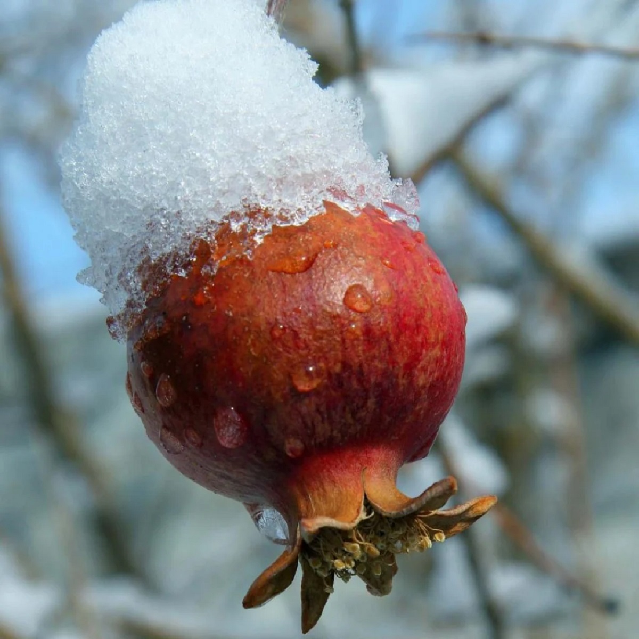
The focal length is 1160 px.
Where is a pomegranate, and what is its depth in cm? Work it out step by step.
Position in the image: (309, 387)
Endpoints: (252, 211), (376, 591)
Span in pixels = √((376 − 252)² + (591 − 211)²) = 400 px
True span ≈ 7.4 cm
Distance = focal length × true span ÷ span in pixels = 1160 × 7.4 ÷ 400 = 21.5 cm
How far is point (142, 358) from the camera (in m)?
0.222
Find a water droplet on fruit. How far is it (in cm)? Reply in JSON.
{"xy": [293, 263], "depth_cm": 21.4}
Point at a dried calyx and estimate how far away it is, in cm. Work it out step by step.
Position in the image: (364, 546)
Endpoints: (243, 601), (491, 496)
Span in pixels = √((491 − 243)² + (601 − 496)²) = 269 px
True span ≈ 5.1 cm
Distance = focal length × true span ÷ span in pixels = 1160 × 5.1 ÷ 269 = 22.0 cm
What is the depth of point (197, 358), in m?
0.213
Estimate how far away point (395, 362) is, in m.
0.215
